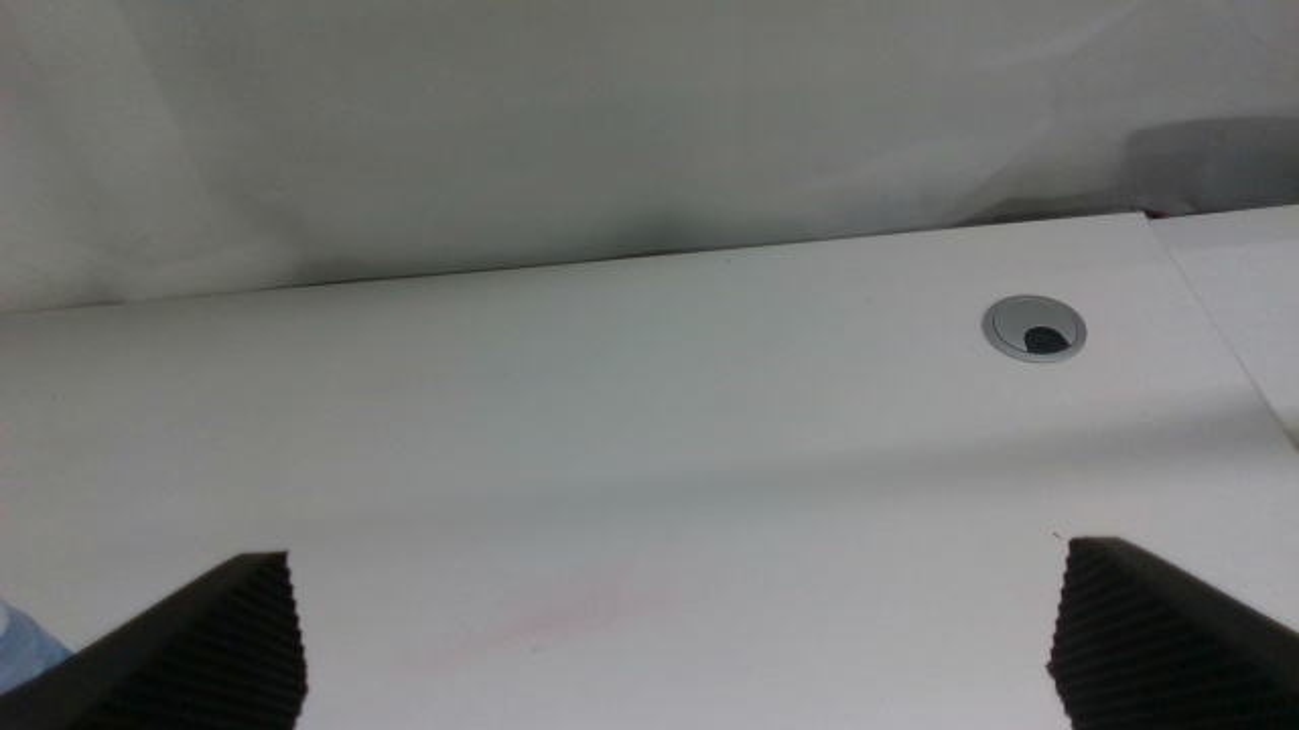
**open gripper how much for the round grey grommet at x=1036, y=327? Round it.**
Roughly 5 cm.

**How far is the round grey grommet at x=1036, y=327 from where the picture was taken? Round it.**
Roughly 52 cm.

